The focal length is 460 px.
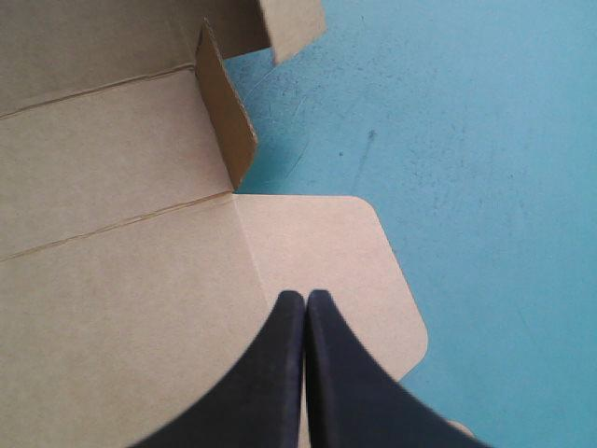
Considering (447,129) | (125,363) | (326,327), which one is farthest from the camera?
(447,129)

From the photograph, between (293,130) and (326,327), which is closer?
(326,327)

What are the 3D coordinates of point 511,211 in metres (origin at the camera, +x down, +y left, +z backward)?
(0.008, -0.189, -0.409)

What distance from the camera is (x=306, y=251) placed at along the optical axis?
0.364 metres

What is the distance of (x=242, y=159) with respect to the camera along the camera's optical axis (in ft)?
1.108

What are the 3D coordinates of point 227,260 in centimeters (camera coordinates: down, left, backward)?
(4.4, 5.3, -34.7)

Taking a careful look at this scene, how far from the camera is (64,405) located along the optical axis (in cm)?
29.3

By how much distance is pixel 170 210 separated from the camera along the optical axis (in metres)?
0.357

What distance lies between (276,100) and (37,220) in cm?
21.8

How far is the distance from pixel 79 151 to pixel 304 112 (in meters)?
0.192

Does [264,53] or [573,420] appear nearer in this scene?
[573,420]

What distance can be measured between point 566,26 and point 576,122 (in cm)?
13.8

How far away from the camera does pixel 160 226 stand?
0.350m

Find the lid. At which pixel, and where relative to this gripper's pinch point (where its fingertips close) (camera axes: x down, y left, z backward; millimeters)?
(140, 328), offset (54, 109, -195)

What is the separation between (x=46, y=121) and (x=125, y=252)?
129mm

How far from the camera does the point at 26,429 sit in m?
0.285

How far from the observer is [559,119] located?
0.464 metres

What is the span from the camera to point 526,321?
1.208 ft
